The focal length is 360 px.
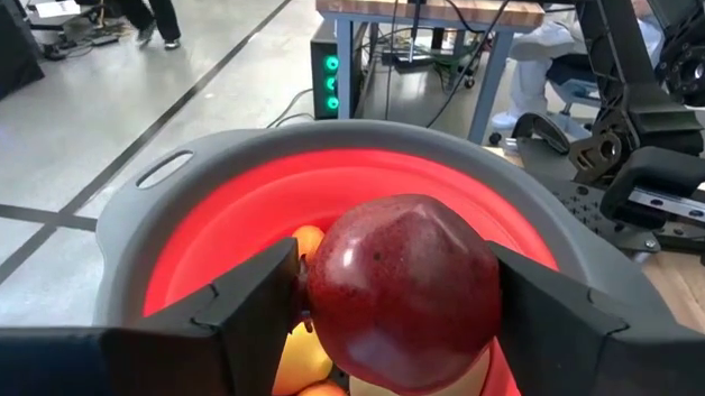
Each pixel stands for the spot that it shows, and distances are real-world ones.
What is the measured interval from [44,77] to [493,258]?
3440mm

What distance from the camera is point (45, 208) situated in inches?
64.66

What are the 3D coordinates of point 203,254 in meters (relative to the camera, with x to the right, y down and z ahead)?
(-0.072, 0.027, 0.176)

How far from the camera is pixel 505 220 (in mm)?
186

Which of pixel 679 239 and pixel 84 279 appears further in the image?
pixel 84 279

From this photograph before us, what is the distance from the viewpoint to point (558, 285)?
74 mm

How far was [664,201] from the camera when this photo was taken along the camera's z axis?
22.4 centimetres

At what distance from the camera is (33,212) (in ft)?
5.275

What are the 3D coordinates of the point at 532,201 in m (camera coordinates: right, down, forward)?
(0.088, 0.002, 0.175)

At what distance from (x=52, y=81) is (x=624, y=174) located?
3331 mm

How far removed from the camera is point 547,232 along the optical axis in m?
0.167

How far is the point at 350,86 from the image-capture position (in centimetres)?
153.6

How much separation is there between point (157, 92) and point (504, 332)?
2.796 metres

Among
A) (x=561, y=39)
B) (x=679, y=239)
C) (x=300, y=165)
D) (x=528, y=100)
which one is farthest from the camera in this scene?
(x=528, y=100)

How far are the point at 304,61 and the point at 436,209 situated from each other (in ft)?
9.615

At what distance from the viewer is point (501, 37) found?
127.4cm

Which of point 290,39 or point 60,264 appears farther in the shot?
point 290,39

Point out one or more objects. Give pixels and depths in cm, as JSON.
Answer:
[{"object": "dark red fruit", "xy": [402, 288], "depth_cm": 7.1}]
